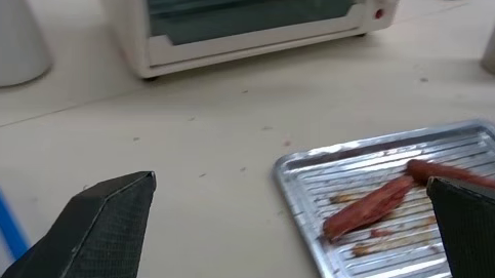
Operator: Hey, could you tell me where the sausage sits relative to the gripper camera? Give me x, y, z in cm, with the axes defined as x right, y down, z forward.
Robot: (8.0, 3.5, 30.9)
